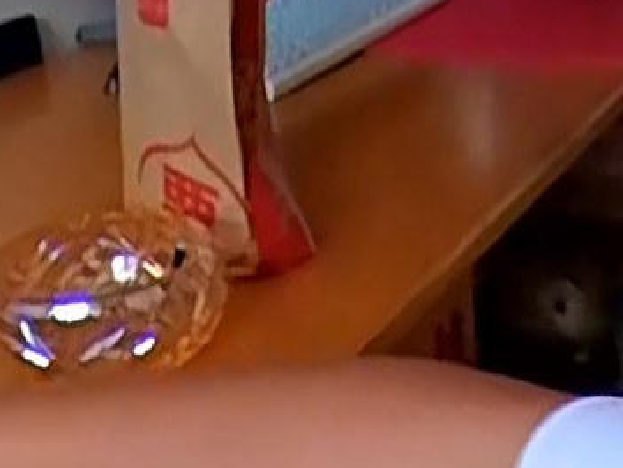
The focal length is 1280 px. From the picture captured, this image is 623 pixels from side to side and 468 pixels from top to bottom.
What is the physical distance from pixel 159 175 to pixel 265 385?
36.7 centimetres

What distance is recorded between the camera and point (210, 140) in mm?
734

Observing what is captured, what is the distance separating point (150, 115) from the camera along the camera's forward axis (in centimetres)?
75.7

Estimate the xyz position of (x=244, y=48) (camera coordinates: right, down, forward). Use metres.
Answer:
(-0.038, -0.105, 0.729)

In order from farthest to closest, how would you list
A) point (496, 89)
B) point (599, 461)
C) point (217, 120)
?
1. point (496, 89)
2. point (217, 120)
3. point (599, 461)

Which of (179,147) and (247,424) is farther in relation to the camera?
(179,147)

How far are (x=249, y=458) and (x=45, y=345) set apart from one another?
0.247 m

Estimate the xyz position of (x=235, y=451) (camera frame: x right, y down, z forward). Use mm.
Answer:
(-25, 71, 418)

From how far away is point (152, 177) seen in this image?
771 millimetres

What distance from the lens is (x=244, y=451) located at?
417mm

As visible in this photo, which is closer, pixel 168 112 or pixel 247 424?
pixel 247 424

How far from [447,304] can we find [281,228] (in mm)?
137

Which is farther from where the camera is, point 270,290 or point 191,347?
point 270,290

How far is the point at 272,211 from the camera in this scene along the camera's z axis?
765mm

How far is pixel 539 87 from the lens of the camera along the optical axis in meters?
1.179

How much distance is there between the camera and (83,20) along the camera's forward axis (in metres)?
1.353

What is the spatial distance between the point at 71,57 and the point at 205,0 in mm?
693

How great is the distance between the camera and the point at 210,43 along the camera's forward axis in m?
0.704

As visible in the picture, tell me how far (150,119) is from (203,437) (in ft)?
1.197

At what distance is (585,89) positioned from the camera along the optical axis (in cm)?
113.2

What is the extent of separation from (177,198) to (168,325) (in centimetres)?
13.1

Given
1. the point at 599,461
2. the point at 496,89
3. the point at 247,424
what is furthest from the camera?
the point at 496,89

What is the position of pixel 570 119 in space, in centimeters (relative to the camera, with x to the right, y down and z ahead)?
(24.2, -10.7, 119.6)
